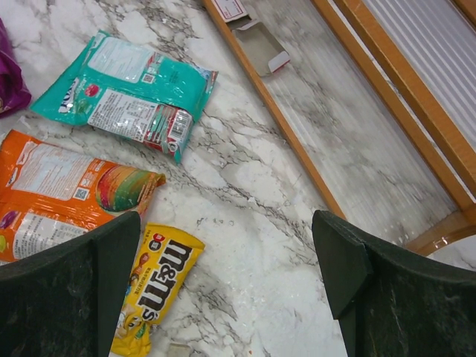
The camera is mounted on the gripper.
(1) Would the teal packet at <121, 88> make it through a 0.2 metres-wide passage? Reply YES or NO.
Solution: YES
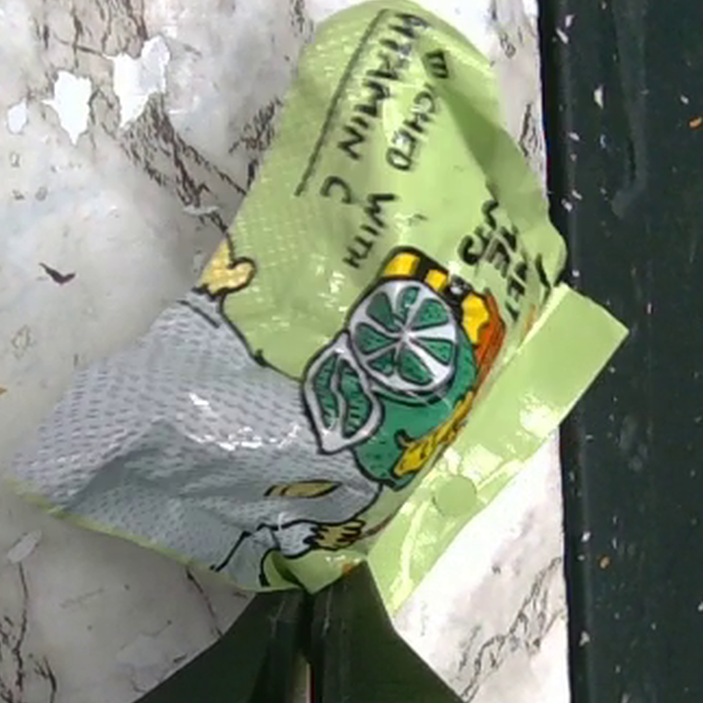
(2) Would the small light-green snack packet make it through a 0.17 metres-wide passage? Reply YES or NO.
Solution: YES
